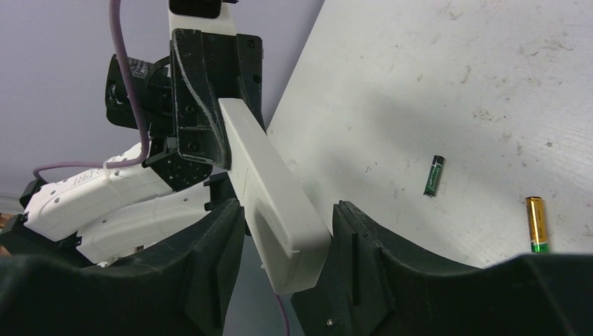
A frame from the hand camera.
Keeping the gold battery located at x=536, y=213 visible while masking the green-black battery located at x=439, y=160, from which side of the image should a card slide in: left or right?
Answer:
left
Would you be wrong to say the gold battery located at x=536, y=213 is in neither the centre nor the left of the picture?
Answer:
no
